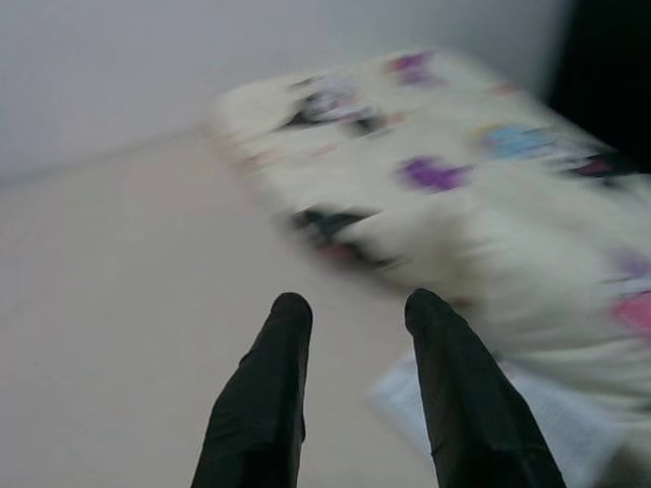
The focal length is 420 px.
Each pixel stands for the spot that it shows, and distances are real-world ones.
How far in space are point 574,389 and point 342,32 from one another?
84.8 cm

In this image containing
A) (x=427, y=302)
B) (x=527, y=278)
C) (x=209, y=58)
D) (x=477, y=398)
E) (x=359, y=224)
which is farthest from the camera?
(x=209, y=58)

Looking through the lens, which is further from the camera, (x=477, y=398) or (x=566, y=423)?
(x=566, y=423)

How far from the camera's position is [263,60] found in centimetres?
90.3

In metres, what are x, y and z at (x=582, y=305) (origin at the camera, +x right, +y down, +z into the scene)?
(0.213, 0.050, 0.348)

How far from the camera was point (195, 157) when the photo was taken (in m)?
0.847

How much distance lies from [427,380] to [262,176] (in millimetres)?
689

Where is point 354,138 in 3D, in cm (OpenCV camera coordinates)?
(4.7, -19.7, 76.4)

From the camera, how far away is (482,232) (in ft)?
1.261

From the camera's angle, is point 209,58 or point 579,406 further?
point 209,58

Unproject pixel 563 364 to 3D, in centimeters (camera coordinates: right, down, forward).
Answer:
(22.2, 11.2, 39.2)

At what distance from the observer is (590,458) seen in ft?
1.274

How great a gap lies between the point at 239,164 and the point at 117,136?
11.21 inches

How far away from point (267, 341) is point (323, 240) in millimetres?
506

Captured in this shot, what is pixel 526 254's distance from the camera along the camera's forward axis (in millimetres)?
364

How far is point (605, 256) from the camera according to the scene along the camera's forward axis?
0.373 metres

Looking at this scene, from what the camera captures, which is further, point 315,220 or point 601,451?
point 315,220

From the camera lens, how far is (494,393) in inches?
2.74

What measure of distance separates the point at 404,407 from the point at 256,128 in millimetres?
593

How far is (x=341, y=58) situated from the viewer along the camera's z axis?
971 millimetres

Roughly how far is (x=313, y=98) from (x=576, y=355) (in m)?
0.687

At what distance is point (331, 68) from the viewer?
3.080 feet

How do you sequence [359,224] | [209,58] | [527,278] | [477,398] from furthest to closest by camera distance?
[209,58] > [359,224] > [527,278] > [477,398]
